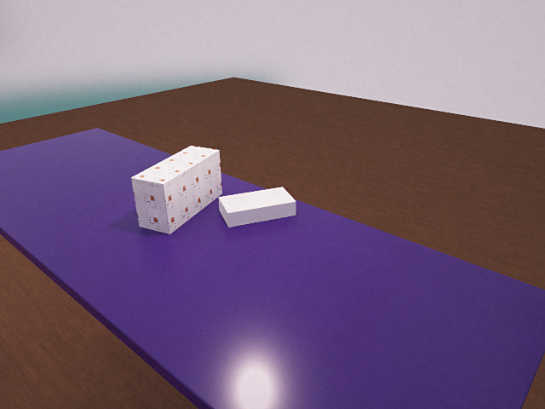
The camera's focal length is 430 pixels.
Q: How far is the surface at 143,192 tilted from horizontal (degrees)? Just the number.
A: 90
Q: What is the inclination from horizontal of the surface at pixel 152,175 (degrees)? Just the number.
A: 0
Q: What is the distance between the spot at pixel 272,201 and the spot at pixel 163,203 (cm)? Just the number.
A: 27.0
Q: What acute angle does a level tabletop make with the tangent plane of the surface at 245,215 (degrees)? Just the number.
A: 89
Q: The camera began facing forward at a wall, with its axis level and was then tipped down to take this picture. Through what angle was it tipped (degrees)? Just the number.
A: 27
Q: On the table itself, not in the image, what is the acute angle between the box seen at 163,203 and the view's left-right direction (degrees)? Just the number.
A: 66
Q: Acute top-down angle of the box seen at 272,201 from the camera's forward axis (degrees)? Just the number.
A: 70
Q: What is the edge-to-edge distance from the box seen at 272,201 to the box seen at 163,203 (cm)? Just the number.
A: 4.7
